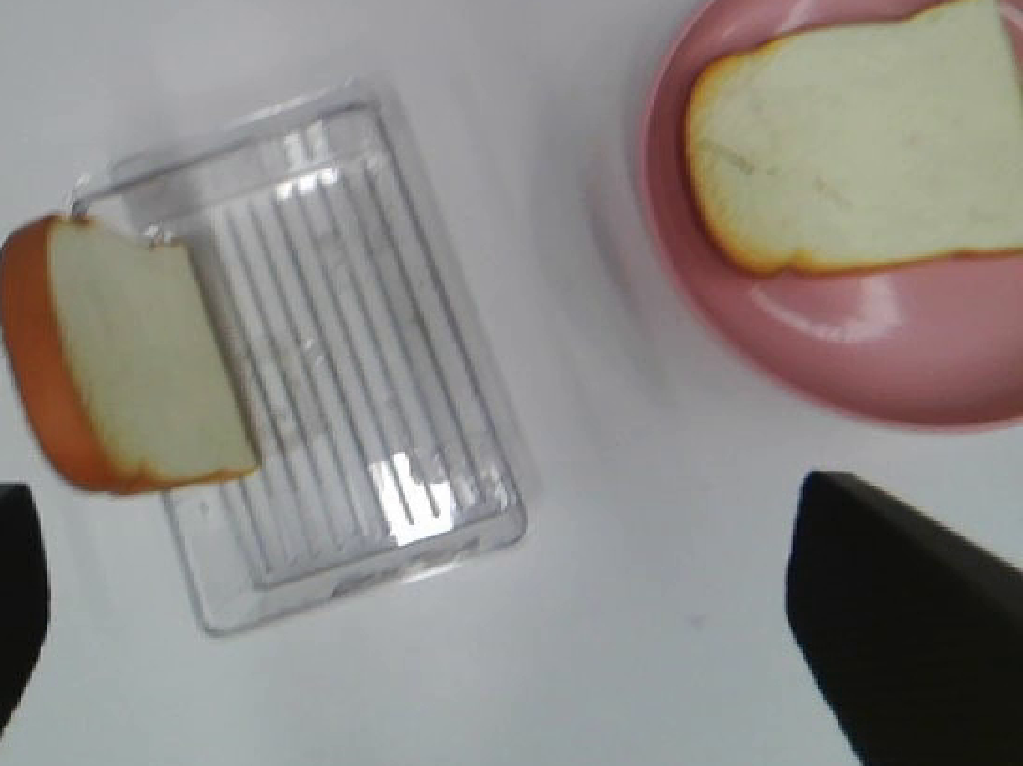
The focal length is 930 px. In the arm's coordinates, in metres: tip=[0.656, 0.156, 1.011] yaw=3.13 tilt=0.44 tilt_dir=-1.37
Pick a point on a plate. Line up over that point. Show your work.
Plate: at (912, 345)
Going straight down, the gripper lands at: (466, 418)
Gap right in the picture ≈ 0.181 m
Gap up in the picture ≈ 0.035 m
Picture right, in the arm's axes = (cos(yaw), sin(yaw)) = (cos(3.13), sin(3.13)) = (-1.000, 0.012)
Picture up, in the arm's axes = (-sin(yaw), cos(yaw)) = (-0.012, -1.000)
Move = gap right × picture right + gap up × picture up = 0.181 × (-1.000, 0.012) + 0.035 × (-0.012, -1.000) = (-0.181, -0.033) m
New position = tip + move = (0.656, 0.156) + (-0.181, -0.033) = (0.475, 0.123) m
Distance to move = √((-0.181)² + (-0.033)²) = 0.184 m
Lined up before moving (within 0.02 m)? 0.184 ≥ 0.02, so no
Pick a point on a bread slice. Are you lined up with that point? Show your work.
Bread slice: at (858, 143)
Going straight down, the gripper lands at: (466, 418)
Gap right in the picture ≈ 0.155 m
Gap up in the picture ≈ 0.115 m
Picture right, in the arm's axes = (cos(yaw), sin(yaw)) = (cos(3.13), sin(3.13)) = (-1.000, 0.012)
Picture up, in the arm's axes = (-sin(yaw), cos(yaw)) = (-0.012, -1.000)
Move = gap right × picture right + gap up × picture up = 0.155 × (-1.000, 0.012) + 0.115 × (-0.012, -1.000) = (-0.156, -0.113) m
New position = tip + move = (0.656, 0.156) + (-0.156, -0.113) = (0.500, 0.043) m
Distance to move = √((-0.156)² + (-0.113)²) = 0.193 m
Lined up (within 0.02 m)? 0.193 ≥ 0.02, so no
